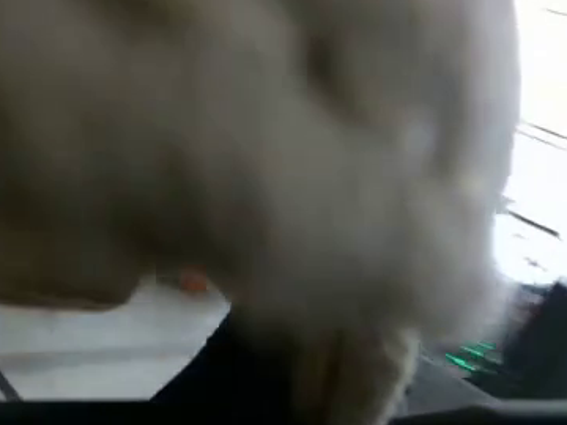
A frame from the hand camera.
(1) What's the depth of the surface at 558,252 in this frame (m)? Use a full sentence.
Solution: The surface at 558,252 appears at a camera distance of 3.12 metres.
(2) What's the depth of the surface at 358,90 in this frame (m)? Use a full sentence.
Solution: The surface at 358,90 appears at a camera distance of 0.07 metres.
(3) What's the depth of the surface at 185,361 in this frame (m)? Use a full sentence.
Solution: The surface at 185,361 appears at a camera distance of 3.50 metres.
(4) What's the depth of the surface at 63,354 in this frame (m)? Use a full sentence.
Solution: The surface at 63,354 appears at a camera distance of 2.72 metres.
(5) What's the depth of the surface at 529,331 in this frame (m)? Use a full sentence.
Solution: The surface at 529,331 appears at a camera distance of 2.68 metres.
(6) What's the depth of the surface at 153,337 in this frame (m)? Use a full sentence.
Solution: The surface at 153,337 appears at a camera distance of 3.57 metres.
